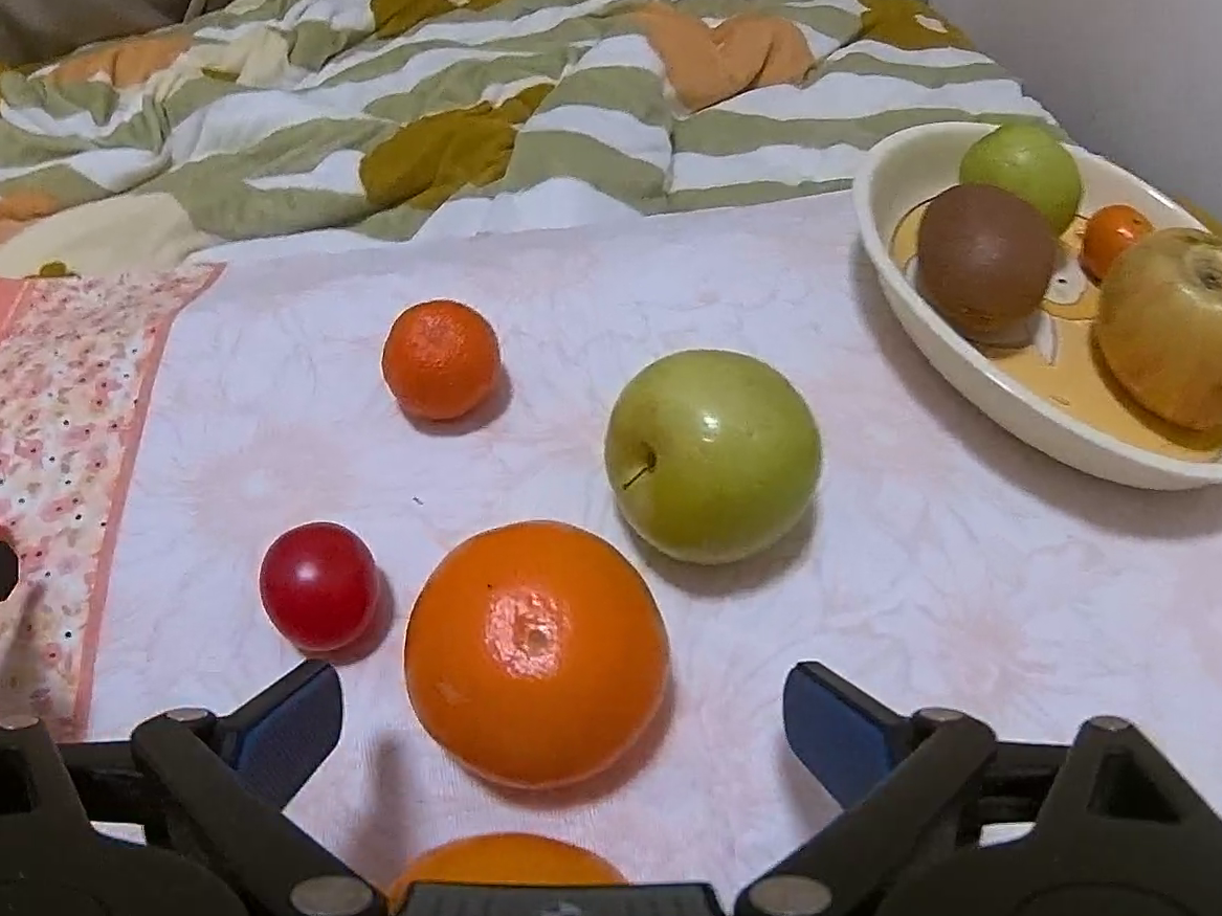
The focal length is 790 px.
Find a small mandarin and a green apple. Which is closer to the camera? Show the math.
Small mandarin: at (441, 359), depth ≈ 22.6 cm
Green apple: at (713, 455), depth ≈ 17.9 cm
Comparison: 17.9 < 22.6
Closer to the camera: green apple
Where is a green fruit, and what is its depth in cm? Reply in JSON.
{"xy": [1022, 175], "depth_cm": 24.7}
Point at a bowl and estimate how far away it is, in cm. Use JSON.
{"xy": [1070, 455], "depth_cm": 20.1}
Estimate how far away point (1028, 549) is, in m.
0.205
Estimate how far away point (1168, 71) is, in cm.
62.5
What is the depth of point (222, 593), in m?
0.210
